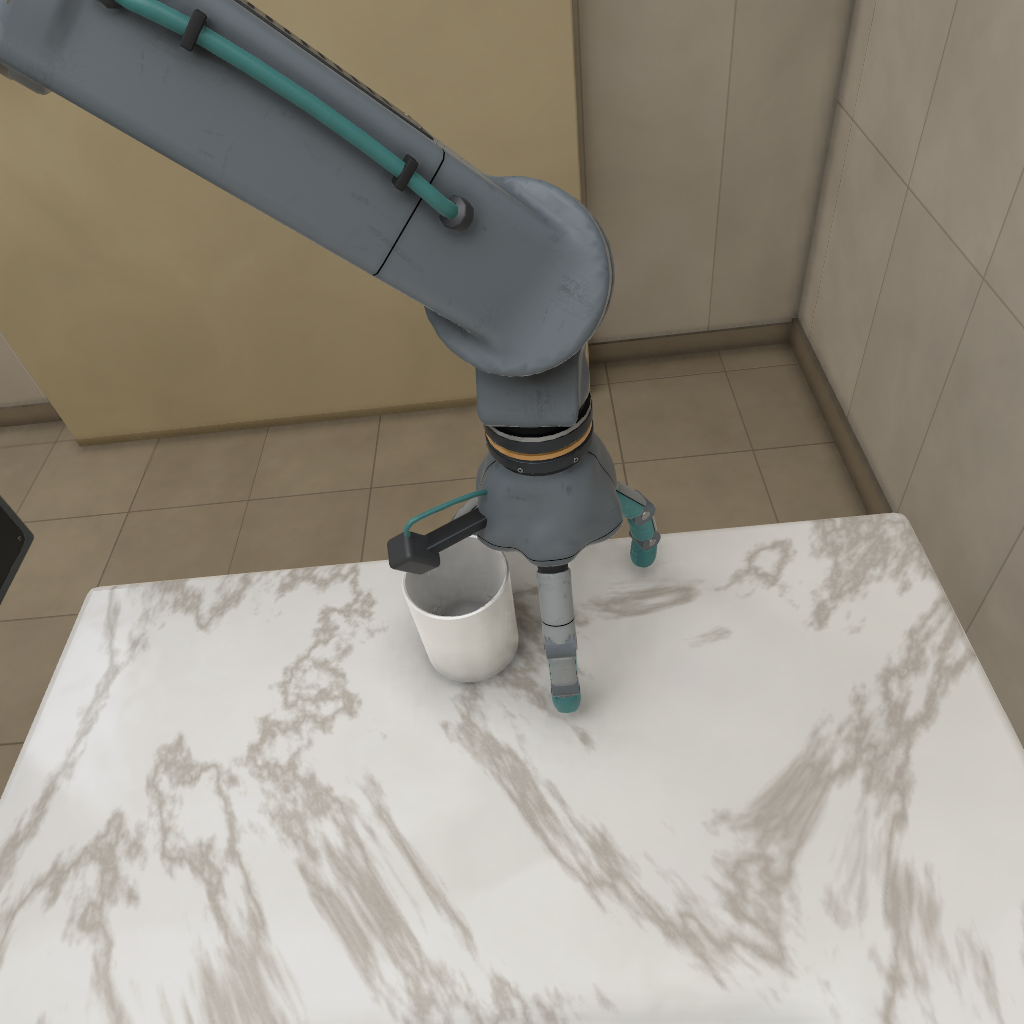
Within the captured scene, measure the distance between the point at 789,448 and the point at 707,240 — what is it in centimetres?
53.0

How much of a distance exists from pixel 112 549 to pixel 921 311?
5.777ft

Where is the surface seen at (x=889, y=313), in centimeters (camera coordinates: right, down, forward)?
(71.6, -37.7, 149.3)

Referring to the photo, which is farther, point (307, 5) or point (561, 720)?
point (307, 5)

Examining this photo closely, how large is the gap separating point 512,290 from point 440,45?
1339 mm

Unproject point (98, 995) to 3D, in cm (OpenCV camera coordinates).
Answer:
(-22.9, 26.8, 43.6)

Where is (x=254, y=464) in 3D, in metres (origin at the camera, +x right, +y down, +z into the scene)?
(-0.648, -0.120, 1.981)

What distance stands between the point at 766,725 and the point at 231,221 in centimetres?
157.6

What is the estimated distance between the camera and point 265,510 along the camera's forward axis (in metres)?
1.864

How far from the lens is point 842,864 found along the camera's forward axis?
439mm

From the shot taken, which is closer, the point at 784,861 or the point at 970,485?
the point at 784,861

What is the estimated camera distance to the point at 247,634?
1.947ft

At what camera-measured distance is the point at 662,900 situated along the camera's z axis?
0.437m

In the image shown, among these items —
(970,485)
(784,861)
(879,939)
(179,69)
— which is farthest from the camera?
(970,485)

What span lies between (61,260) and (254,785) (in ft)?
5.340

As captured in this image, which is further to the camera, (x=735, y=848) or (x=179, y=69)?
(x=735, y=848)

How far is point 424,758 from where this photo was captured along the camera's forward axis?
510mm

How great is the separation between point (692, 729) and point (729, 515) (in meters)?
1.250

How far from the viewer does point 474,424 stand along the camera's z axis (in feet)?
6.535

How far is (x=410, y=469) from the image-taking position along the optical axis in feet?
6.250

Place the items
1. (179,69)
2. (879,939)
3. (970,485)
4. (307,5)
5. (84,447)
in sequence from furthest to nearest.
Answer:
1. (84,447)
2. (307,5)
3. (970,485)
4. (879,939)
5. (179,69)

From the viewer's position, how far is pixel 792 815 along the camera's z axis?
0.460 meters

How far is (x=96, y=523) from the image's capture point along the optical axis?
6.227 ft
